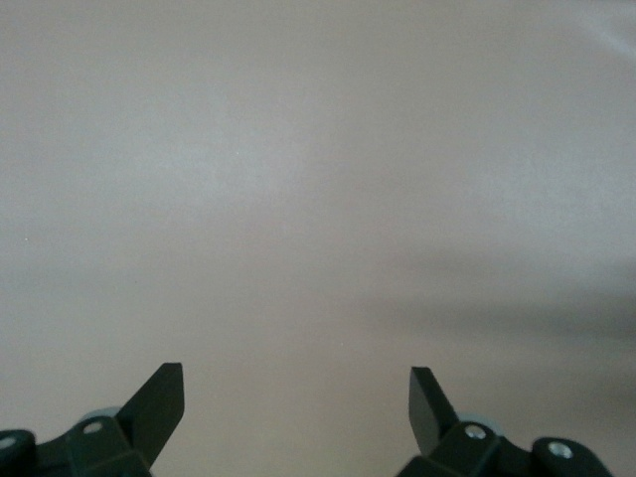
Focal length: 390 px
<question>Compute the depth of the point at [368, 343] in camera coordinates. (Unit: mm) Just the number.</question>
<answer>624</answer>
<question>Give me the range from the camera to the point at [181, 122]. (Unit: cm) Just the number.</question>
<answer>60.6</answer>
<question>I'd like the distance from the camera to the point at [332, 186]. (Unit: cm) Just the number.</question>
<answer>60.4</answer>
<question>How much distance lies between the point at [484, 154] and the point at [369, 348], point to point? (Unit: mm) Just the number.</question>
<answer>353</answer>
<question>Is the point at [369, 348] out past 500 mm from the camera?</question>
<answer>Yes.</answer>
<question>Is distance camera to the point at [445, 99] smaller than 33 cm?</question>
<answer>No.</answer>
